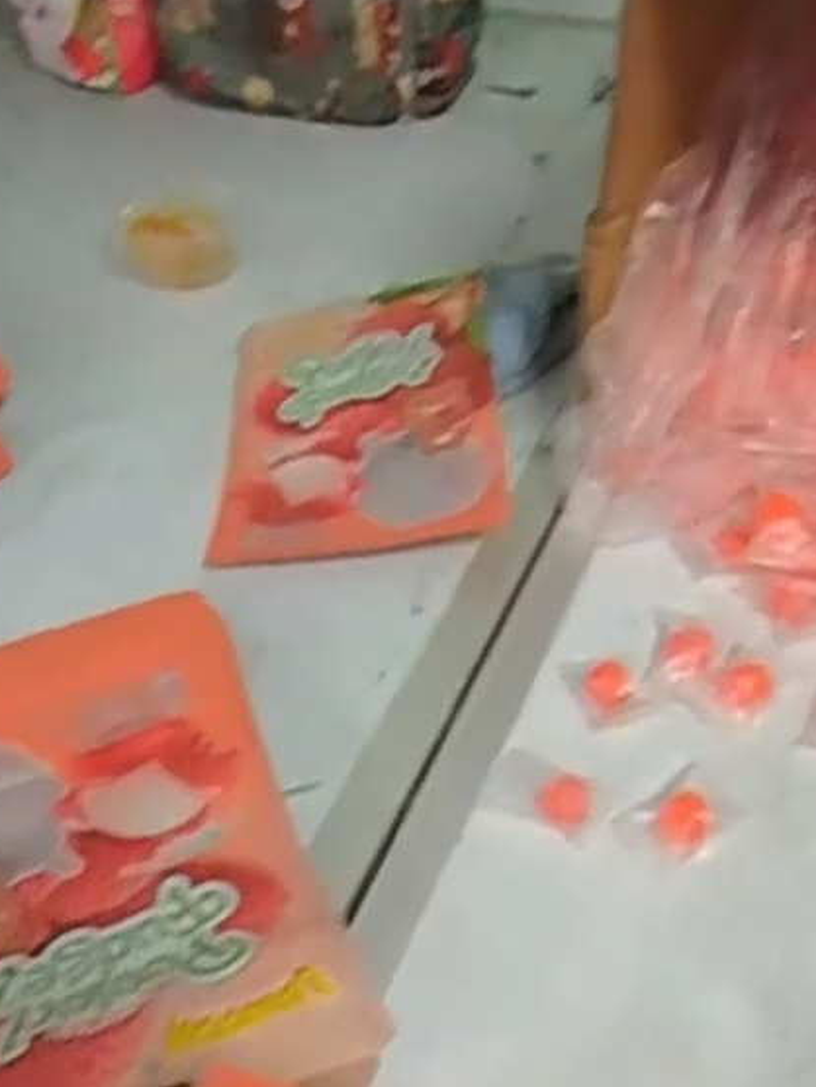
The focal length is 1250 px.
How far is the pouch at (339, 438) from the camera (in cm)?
70.7
